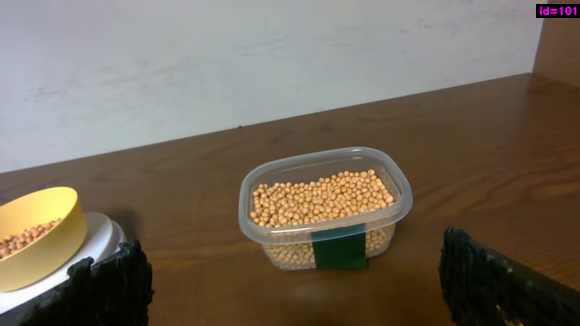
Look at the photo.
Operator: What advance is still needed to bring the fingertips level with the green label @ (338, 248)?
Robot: 134 mm
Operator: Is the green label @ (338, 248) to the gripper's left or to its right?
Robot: Right
